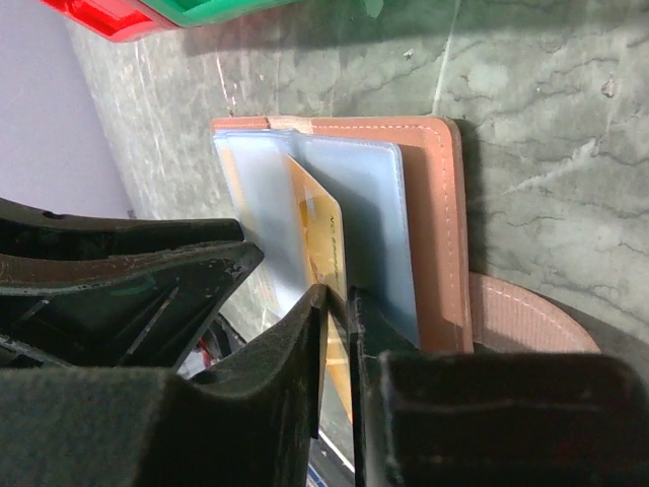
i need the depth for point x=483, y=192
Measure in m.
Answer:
0.101m
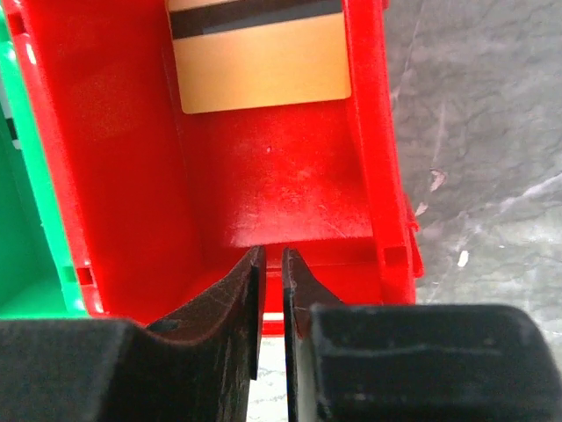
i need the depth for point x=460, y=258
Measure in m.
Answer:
0.183m
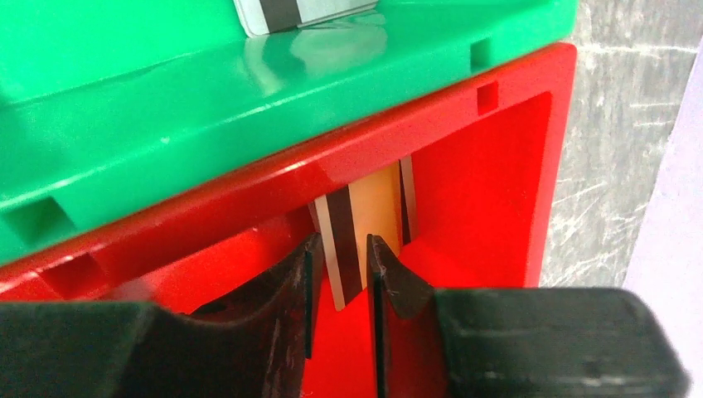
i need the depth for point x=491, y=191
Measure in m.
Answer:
0.136m
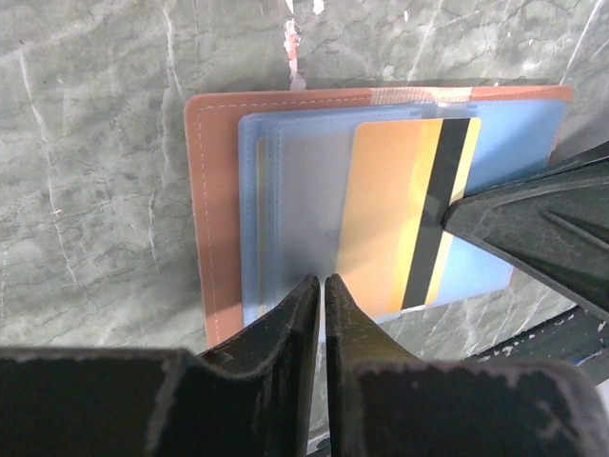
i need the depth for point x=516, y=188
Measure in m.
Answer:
0.148m
